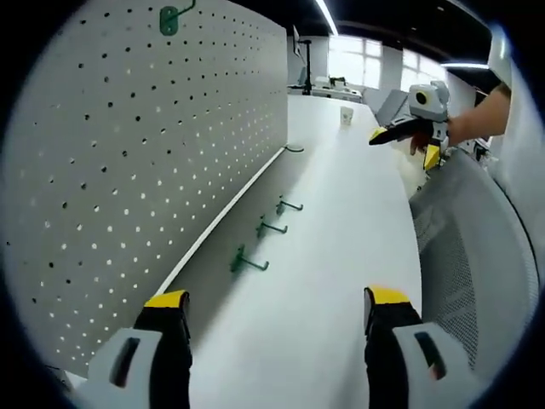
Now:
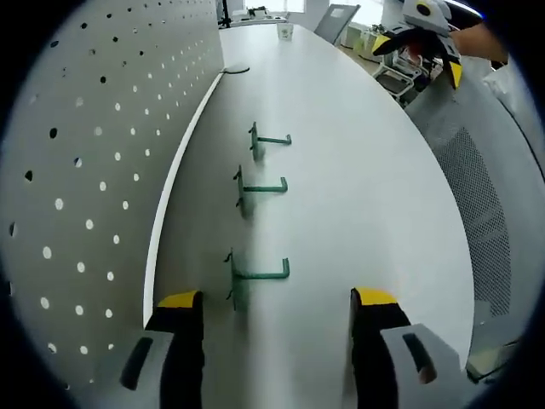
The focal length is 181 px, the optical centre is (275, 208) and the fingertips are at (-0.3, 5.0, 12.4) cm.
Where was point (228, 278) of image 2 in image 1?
[236, 258]
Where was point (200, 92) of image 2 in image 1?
[259, 161]
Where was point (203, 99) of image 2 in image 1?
[263, 166]
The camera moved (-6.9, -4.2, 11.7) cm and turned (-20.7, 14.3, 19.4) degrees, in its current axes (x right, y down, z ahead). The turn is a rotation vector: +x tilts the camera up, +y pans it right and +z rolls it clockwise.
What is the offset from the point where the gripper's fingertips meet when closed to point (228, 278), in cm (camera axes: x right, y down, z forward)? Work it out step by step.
Same point in image 1: (236, 258)
Lens distortion: small
Corrected for the turn = (236, 258) rotated by (20.7, -14.3, -19.4) degrees = (198, 212)
Disparity in y = 212 − 278 = -66 px
Pixels from centre = 212 − 208 = 4 px
Depth = (focal length × move down − pixels from centre × move ahead) / disparity = (181 × (-4.2) − 4 × 11.7) / (-66) = (-760.2 − 46.8) / (-66) = -807 / (-66) = 12.2 cm
Right of the camera ≈ -3.5 cm
Down from the camera ≈ 5.1 cm
Offset = (right, down, depth) − fingertips = (-3.5, 5.1, 12.2) − (-0.3, 5.0, 12.4) = (-3.2, 0.1, -0.2) cm
Between the fingers? maybe
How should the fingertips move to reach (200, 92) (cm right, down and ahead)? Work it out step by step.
Same point in image 1: (259, 161)
Lens distortion: too large to triangulate
Depth by eye ≈ 20.8 cm
Right of the camera ≈ -11.0 cm
Down from the camera ≈ -17.1 cm
Offset = (right, down, depth) − fingertips = (-11.0, -17.1, 20.8) − (-0.3, 5.0, 12.4) = (-10.7, -22.1, 8.4) cm
Between the fingers? no
